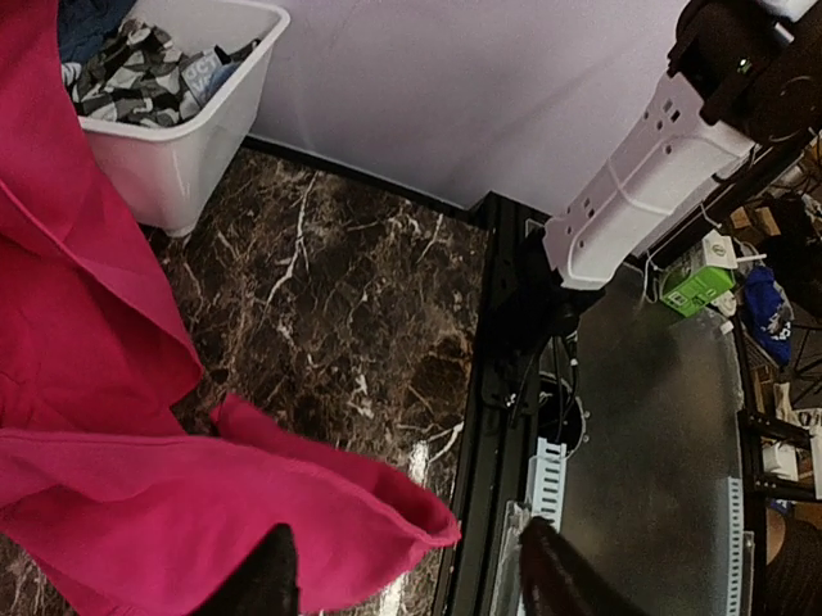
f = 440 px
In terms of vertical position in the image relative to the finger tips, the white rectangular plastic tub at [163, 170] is further up.
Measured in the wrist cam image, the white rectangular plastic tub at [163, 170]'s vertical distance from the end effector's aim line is 2.6in up.
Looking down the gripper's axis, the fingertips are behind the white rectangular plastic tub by 9.6in.
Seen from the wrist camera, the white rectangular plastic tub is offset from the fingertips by 7.2in left.
